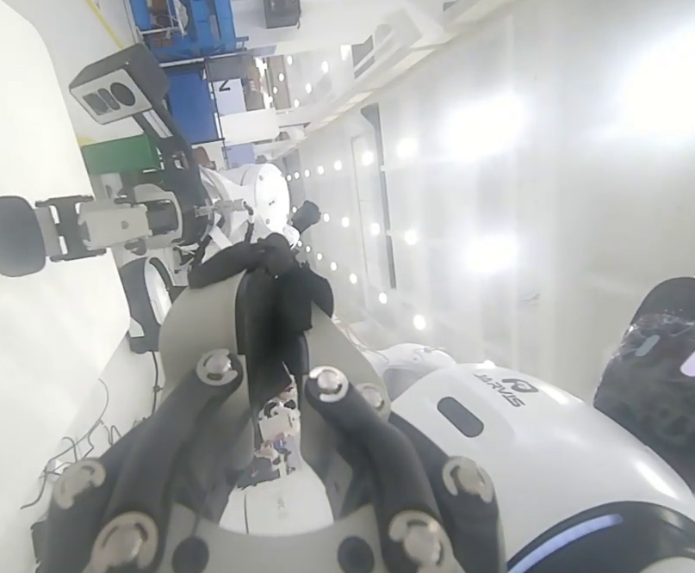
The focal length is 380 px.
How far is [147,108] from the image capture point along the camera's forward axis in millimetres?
259

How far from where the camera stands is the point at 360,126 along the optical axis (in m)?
6.07

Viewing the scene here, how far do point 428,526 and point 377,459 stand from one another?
0.01m

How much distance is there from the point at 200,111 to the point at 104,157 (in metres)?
3.44

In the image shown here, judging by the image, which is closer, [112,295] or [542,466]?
[542,466]

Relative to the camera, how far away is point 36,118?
532mm

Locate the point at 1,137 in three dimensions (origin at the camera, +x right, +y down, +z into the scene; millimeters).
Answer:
(-450, -195, 427)

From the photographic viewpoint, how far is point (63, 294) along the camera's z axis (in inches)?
20.11

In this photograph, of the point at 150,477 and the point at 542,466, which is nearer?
the point at 150,477

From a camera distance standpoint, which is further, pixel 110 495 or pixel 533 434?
pixel 533 434

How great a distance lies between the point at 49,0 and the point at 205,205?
3.28 metres

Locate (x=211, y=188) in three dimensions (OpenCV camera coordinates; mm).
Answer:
(-130, -91, 340)

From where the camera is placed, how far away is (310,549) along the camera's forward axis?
0.06 m

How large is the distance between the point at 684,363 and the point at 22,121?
0.92 meters

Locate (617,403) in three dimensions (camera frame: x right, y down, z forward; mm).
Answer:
(326, 146, 550)

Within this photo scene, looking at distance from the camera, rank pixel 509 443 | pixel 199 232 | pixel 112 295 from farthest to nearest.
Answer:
pixel 112 295
pixel 509 443
pixel 199 232

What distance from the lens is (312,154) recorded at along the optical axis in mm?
6615

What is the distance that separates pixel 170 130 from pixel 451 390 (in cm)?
42.2

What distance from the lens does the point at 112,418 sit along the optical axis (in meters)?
2.01

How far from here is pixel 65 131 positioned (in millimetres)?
633

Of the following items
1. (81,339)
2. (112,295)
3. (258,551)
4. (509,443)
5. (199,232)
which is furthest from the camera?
(112,295)

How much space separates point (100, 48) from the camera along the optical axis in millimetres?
3145

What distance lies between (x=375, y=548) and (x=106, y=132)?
380.1cm
